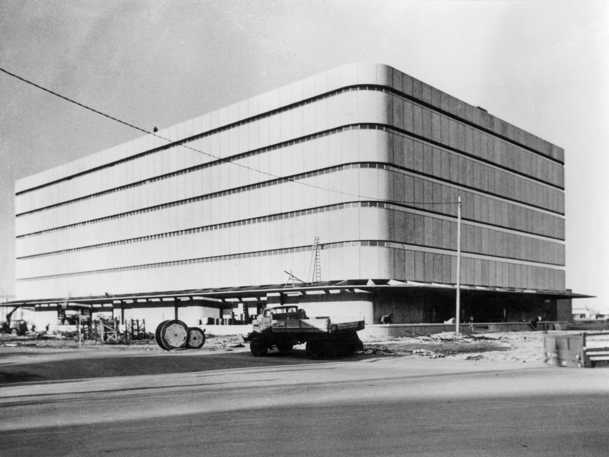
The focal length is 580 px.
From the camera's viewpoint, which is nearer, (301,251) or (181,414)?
(181,414)

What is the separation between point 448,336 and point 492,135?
26663 mm

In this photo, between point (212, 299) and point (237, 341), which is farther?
point (212, 299)

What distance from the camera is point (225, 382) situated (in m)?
15.9

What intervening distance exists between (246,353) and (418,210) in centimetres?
2507

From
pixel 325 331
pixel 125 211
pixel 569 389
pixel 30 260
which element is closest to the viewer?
pixel 569 389

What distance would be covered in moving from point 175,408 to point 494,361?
1515cm

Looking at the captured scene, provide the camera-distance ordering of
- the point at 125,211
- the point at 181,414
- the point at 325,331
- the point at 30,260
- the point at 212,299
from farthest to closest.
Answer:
the point at 30,260 > the point at 125,211 > the point at 212,299 > the point at 325,331 > the point at 181,414

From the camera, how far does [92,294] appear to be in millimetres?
67351

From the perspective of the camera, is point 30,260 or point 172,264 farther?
point 30,260

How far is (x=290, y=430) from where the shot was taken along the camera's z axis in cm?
895

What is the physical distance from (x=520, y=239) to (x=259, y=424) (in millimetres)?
56577

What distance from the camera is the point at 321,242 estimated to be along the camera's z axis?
46.6 metres

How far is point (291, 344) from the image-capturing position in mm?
25329

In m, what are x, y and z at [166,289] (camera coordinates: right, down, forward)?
(-14.05, 6.23, 59.65)

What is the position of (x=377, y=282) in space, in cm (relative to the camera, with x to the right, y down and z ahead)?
(555, 412, 4421)

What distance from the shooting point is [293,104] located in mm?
49376

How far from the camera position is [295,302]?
4810 cm

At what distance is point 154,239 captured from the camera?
61525 mm

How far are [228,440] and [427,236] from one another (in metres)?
42.2

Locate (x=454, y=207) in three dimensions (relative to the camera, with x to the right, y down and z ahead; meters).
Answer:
(13.39, -1.91, 52.23)

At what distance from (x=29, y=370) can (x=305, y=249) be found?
1133 inches

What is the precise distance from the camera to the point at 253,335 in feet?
85.0
